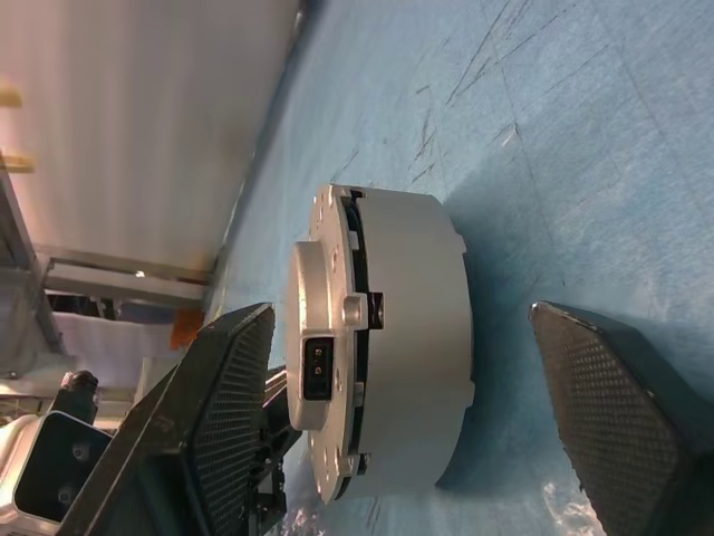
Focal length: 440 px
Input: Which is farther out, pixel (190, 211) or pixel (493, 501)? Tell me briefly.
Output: Probably pixel (190, 211).
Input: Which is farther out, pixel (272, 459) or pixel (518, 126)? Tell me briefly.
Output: Probably pixel (272, 459).
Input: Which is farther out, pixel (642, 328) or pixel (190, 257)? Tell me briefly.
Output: Probably pixel (190, 257).
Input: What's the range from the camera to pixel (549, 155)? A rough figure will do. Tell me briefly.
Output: Maybe 12 centimeters.
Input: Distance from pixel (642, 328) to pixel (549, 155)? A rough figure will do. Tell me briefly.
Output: They're about 5 centimeters apart.
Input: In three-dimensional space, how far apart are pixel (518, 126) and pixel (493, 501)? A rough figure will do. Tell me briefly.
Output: ~11 centimeters
